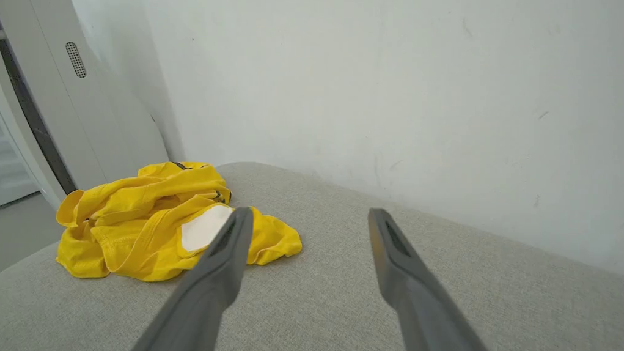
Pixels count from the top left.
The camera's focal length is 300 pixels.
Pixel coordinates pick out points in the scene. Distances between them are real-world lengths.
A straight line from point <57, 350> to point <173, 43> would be 777 millimeters long.
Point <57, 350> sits 249 millimeters from the camera.
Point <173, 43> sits 815 millimeters from the camera.
